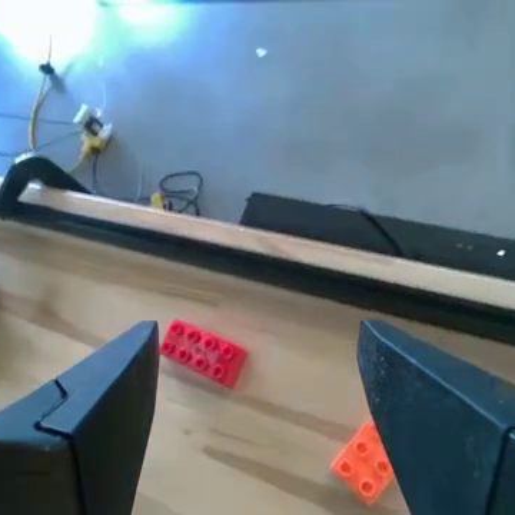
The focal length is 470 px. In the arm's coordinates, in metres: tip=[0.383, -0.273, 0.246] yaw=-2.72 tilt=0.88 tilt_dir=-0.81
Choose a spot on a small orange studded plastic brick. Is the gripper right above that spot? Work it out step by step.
Small orange studded plastic brick: at (361, 465)
Spot straight below the gripper: (372, 434)
Gap right in the image ≈ -0.007 m
Gap up in the image ≈ -0.021 m
Image right, in the arm's axes = (cos(yaw), sin(yaw)) = (cos(-2.72), sin(-2.72)) = (-0.912, -0.409)
Image up, in the arm's axes = (-sin(yaw), cos(yaw)) = (0.409, -0.912)
Move = gap right × image right + gap up × image up = -0.007 × (-0.912, -0.409) + (-0.021) × (0.409, -0.912) = (-0.002, 0.022) m
Target = tip + move = (0.383, -0.273) + (-0.002, 0.022) = (0.381, -0.251) m
Length of the move = √((-0.002)² + 0.022²) = 0.022 m
Lined up (within 0.02 m)? 0.022 ≥ 0.02, so no
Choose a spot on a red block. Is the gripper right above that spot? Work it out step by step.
Red block: at (199, 349)
Spot straight below the gripper: (372, 434)
Gap right in the image ≈ -0.120 m
Gap up in the image ≈ 0.065 m
Image right, in the arm's axes = (cos(yaw), sin(yaw)) = (cos(-2.72), sin(-2.72)) = (-0.912, -0.409)
Image up, in the arm's axes = (-sin(yaw), cos(yaw)) = (0.409, -0.912)
Move = gap right × image right + gap up × image up = -0.120 × (-0.912, -0.409) + 0.065 × (0.409, -0.912) = (0.136, -0.010) m
Target = tip + move = (0.383, -0.273) + (0.136, -0.010) = (0.519, -0.283) m
Length of the move = √(0.136² + (-0.010)²) = 0.136 m
Lined up (within 0.02 m)? 0.136 ≥ 0.02, so no
